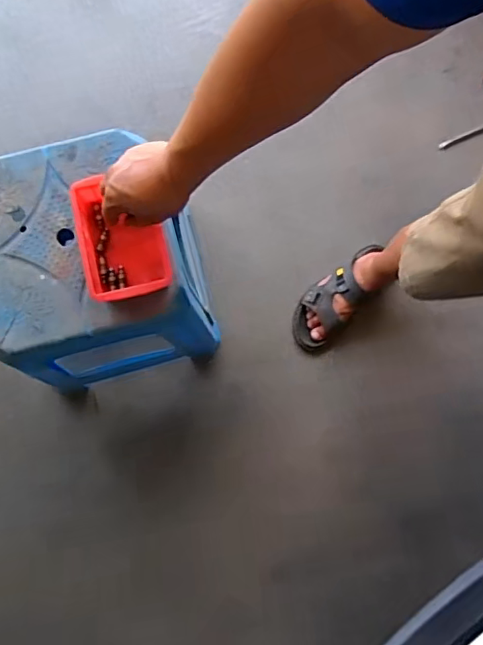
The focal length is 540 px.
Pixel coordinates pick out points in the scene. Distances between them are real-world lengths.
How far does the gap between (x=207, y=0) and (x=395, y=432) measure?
1083mm

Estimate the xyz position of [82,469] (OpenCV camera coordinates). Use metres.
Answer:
(-0.337, 0.311, 1.140)

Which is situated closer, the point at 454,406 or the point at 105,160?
the point at 105,160

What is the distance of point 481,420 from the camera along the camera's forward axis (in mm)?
1203

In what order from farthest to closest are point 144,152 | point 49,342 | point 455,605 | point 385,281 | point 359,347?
1. point 359,347
2. point 385,281
3. point 455,605
4. point 49,342
5. point 144,152

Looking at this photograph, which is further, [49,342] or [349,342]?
[349,342]

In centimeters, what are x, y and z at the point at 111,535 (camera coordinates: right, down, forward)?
(-27.0, 43.6, 112.2)

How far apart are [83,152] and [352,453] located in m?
0.841

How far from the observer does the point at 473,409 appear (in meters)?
1.205

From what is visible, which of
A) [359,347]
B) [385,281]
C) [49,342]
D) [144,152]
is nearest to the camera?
[144,152]

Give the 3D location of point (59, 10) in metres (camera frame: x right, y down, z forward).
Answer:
(-0.437, -0.750, 1.212)

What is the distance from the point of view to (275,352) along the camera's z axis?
118.1 cm

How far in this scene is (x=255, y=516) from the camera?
115.3 cm

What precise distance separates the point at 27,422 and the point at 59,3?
38.74 inches

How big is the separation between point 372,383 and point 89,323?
28.80 inches

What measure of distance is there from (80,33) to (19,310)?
0.875 metres

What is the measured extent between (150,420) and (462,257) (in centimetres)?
73.9

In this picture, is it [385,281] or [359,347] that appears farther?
[359,347]

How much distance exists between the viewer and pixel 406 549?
1.146 meters

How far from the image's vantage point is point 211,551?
3.710 feet

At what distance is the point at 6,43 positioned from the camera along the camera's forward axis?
1201mm

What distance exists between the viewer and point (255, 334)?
3.902 feet

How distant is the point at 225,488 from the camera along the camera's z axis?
116.7cm
